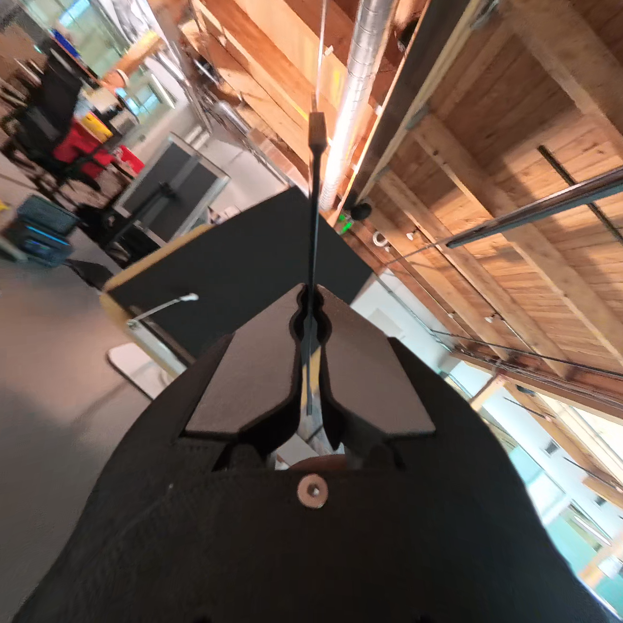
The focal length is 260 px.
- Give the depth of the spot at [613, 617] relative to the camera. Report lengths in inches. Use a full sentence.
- The spot at [613, 617] lies at roughly 59.3 inches from the camera.
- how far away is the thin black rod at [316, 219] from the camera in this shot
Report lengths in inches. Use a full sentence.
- The camera is separated from the thin black rod at [316, 219] by 4.3 inches.
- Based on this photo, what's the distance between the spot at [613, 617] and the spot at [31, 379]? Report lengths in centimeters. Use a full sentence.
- The spot at [31, 379] lies at a distance from the spot at [613, 617] of about 292.2 centimeters.
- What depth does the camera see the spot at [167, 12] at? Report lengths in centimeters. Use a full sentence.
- The spot at [167, 12] has a depth from the camera of 428.2 centimeters.
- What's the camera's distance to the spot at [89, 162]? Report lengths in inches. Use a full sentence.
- The depth of the spot at [89, 162] is 81.0 inches.
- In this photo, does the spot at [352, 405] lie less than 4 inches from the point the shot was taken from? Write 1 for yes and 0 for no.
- 1
